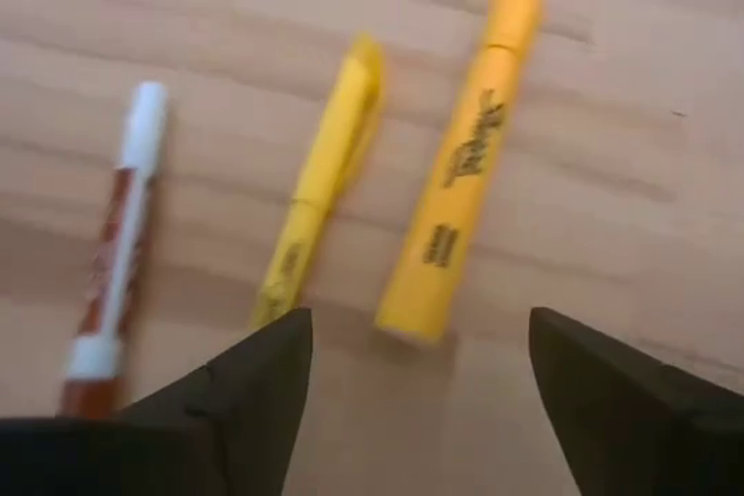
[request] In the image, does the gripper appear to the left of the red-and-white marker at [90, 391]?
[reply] nope
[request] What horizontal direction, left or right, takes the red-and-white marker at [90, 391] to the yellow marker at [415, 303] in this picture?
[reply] right
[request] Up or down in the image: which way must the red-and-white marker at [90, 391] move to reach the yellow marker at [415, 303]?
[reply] up
